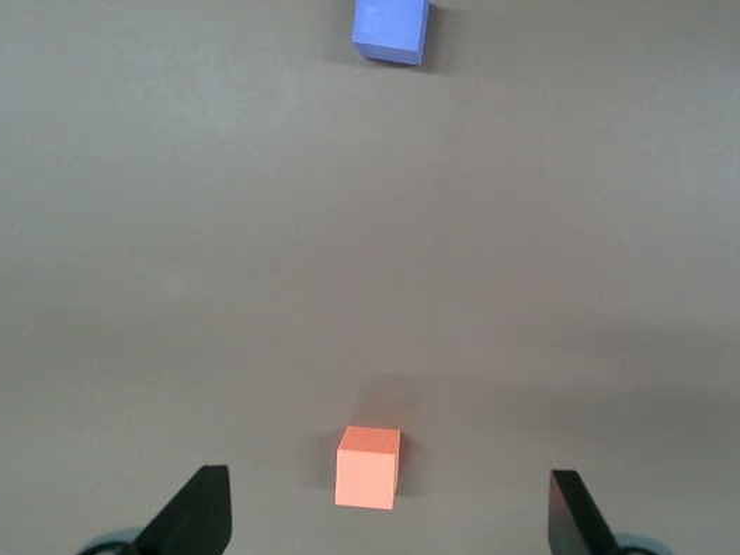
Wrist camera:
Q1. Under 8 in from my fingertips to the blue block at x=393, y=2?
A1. no

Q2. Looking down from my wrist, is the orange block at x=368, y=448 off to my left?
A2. yes

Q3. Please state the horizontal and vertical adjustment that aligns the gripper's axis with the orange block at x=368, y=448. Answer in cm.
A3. left by 5.0 cm, down by 16.2 cm

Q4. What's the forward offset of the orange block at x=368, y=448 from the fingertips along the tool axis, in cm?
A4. 39.1 cm

